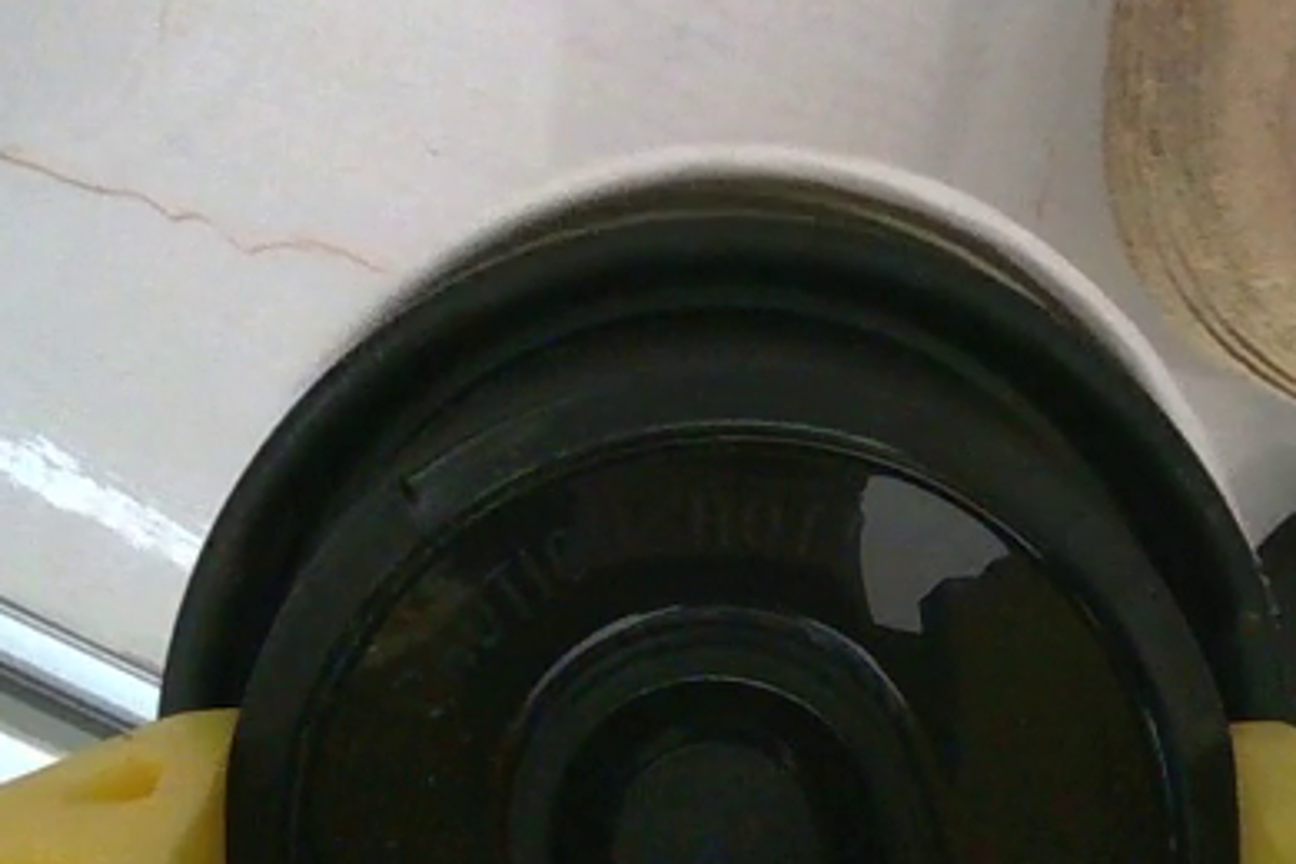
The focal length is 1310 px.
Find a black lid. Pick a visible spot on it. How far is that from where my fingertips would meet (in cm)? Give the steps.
Where the fingertips would meet: pixel (743, 803), depth ≈ 9.4 cm
Black lid: pixel (699, 616), depth ≈ 8.3 cm
Ahead = object depth − fingertip depth = 8.3 − 9.4 = -1.1 cm
Right of the fingertips ≈ -0.3 cm
Down from the fingertips ≈ -1.6 cm
Straight-line distance = √(ahead² + right² + down²) = √((-1.1)² + (-0.3)² + (-1.6)²) = 2.0 cm
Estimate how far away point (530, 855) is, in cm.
8.2
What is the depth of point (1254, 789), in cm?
8.4
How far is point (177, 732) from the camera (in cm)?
8.8
